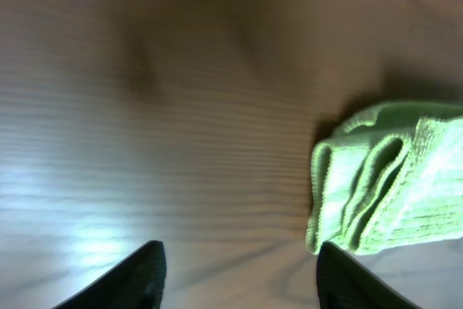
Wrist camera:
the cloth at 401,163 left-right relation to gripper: right
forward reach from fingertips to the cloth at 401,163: 3.8 in
